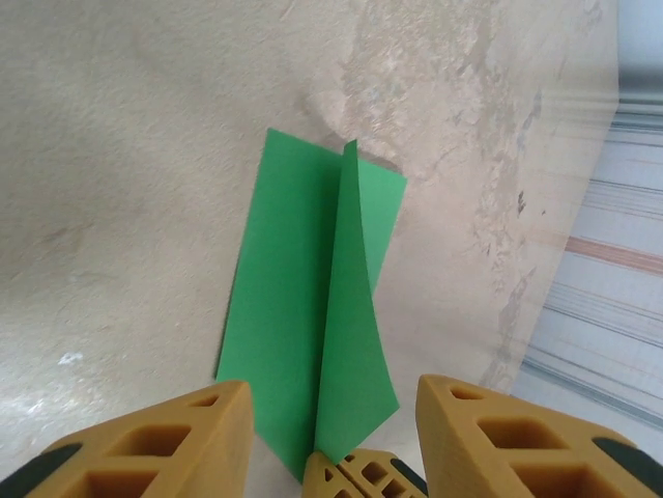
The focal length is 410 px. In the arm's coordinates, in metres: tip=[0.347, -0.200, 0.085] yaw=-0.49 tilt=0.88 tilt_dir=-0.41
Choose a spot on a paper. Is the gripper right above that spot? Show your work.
Paper: at (300, 337)
Spot straight below the gripper: (173, 298)
Error right in the picture ~ 0.058 m
Error up in the picture ~ -0.046 m
Picture right, in the arm's axes = (cos(yaw), sin(yaw)) = (cos(-0.49), sin(-0.49)) = (0.882, -0.471)
Picture up, in the arm's axes = (-sin(yaw), cos(yaw)) = (0.471, 0.882)
Move = error right * picture right + error up * picture up = 0.058 * (0.882, -0.471) + (-0.046) * (0.471, 0.882) = (0.029, -0.068) m
New position = tip + move = (0.347, -0.200) + (0.029, -0.068) = (0.376, -0.268) m
Length of the move = sqrt(0.029**2 + (-0.068)**2) = 0.074 m
Lined up (within 0.02 m)? 0.074 >= 0.02, so no
